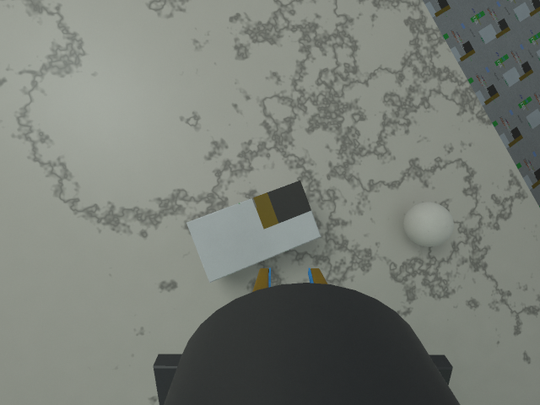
> need the TCP aimed at pixel (47,92), camera frame up or down? Tell me briefly.
Up, toward pixel (47,92).
> need the TCP aimed at pixel (143,92), camera frame up or down? Tell me briefly.
Up, toward pixel (143,92).
> Tell me the sideways distance I'd have to cover to line up with the box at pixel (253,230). Tell me briefly.
2.4 cm to the left.
> In 3D, how far are the fingertips from pixel (487,245)? Tell me briefly.
Looks like 27.1 cm.
> How much lateral travel brings the tool tip in line with pixel (143,92)? Answer in a sentence.
My estimate is 12.5 cm to the left.
> Is pixel (47,92) positioned to the left or right of the gripper in this frame? Tell me briefly.
Looks like left.
> Is the box still farther away than 13 cm along the line the tool tip is pointing? Yes or no?
No.
